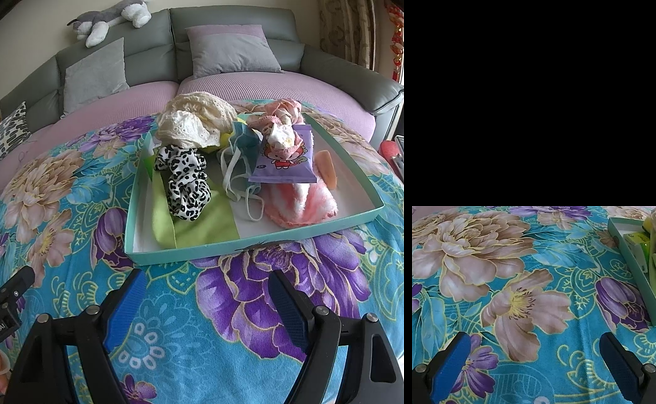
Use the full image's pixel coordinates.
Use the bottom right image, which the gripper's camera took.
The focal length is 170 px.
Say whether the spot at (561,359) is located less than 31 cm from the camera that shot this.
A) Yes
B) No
A)
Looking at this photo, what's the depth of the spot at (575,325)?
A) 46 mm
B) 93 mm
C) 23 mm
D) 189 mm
D)
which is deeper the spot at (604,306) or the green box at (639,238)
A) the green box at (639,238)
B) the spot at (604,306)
A)
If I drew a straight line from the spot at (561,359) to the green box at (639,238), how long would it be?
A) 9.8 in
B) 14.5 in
A)
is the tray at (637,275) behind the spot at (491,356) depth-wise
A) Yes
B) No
A)
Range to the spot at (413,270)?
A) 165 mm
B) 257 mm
B)
